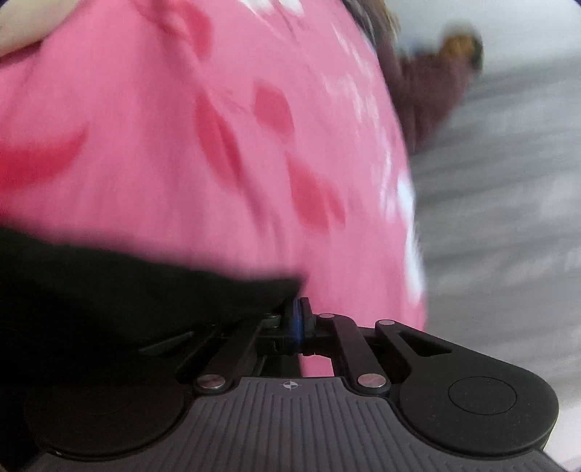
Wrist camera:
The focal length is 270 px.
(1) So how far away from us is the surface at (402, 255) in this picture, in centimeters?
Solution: 37cm
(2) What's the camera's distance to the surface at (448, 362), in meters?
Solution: 0.06m
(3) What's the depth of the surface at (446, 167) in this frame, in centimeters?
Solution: 119cm
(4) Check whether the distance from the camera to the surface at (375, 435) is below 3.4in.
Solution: yes
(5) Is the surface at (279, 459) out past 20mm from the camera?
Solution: yes
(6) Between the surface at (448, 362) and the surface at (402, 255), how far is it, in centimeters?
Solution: 33cm
